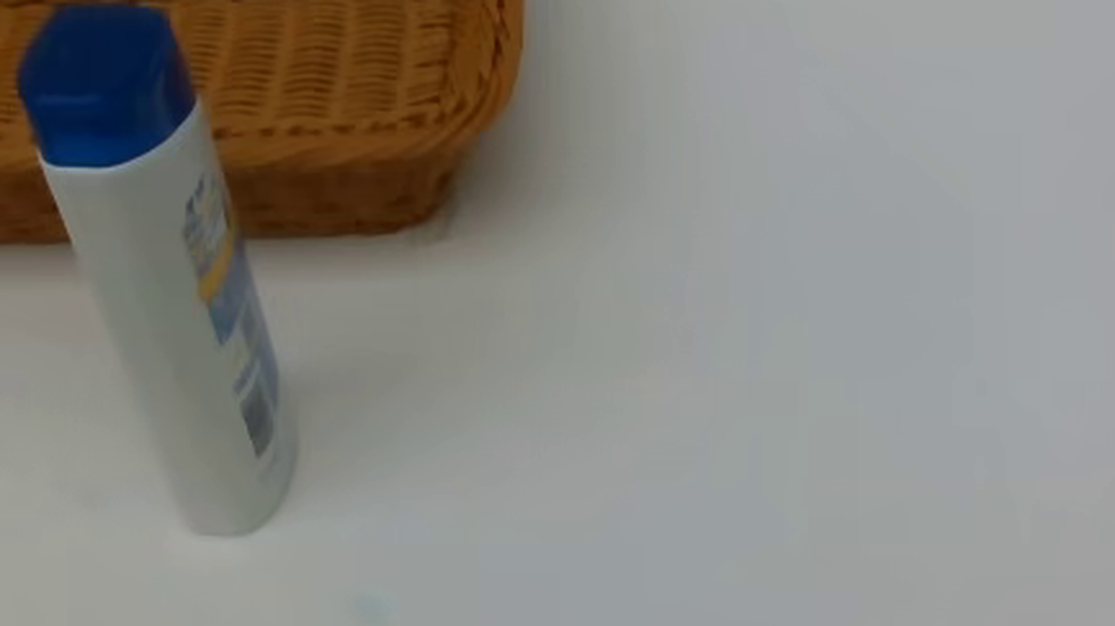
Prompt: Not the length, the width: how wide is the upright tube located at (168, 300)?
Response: 0.041 meters

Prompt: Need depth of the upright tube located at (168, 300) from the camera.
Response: 0.396 meters

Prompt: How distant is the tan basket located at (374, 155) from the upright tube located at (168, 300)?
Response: 0.121 meters

